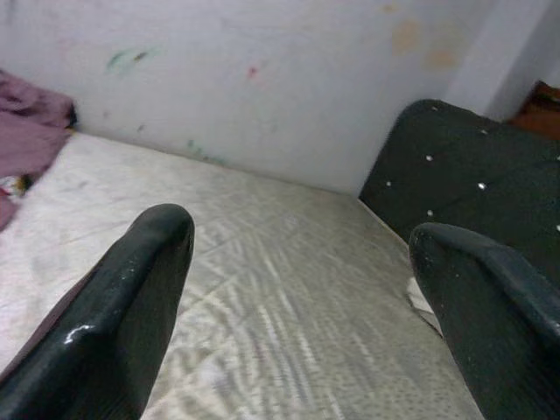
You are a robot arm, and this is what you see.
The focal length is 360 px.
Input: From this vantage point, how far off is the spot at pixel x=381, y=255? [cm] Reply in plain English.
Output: The spot at pixel x=381, y=255 sits 128.2 cm from the camera.
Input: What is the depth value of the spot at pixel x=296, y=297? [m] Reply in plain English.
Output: From the viewpoint of this photo, the spot at pixel x=296, y=297 is 0.855 m away.
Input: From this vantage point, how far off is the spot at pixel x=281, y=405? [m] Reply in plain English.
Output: The z-distance from the camera to the spot at pixel x=281, y=405 is 0.577 m.
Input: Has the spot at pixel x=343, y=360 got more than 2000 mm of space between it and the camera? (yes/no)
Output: No.
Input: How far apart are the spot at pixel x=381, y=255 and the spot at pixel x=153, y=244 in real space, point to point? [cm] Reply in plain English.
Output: The actual distance between the spot at pixel x=381, y=255 and the spot at pixel x=153, y=244 is close to 127.8 cm.
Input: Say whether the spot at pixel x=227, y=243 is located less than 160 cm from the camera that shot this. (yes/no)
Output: Yes.
